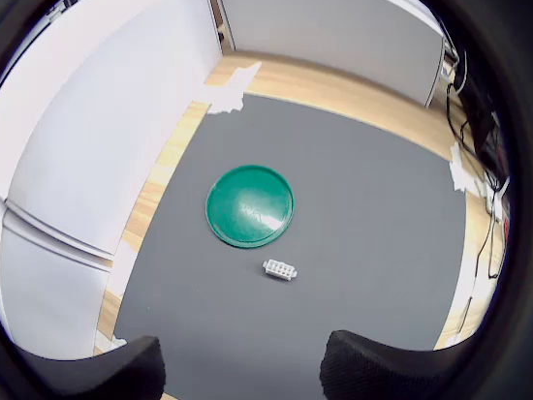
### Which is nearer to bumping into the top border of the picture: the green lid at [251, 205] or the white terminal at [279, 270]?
the green lid

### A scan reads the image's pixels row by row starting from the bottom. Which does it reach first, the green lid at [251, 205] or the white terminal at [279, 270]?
the white terminal

